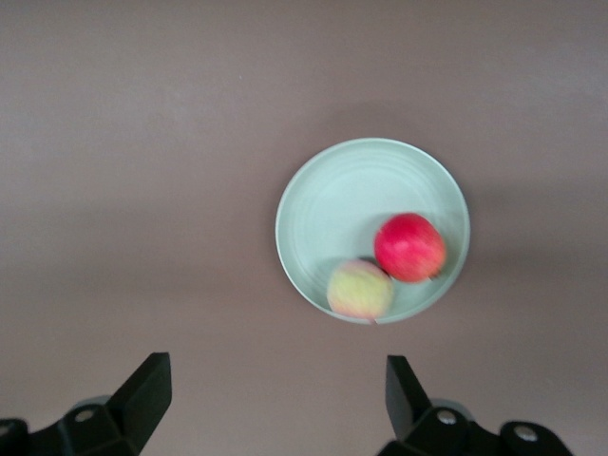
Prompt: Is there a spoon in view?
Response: No, there isn't.

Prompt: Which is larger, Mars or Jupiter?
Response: Jupiter is larger

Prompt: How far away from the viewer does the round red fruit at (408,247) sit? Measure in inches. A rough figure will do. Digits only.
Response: 15

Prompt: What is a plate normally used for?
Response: Serving or holding food

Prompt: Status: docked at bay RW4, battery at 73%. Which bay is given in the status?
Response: The bay given is RW4.

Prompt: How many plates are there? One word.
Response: One

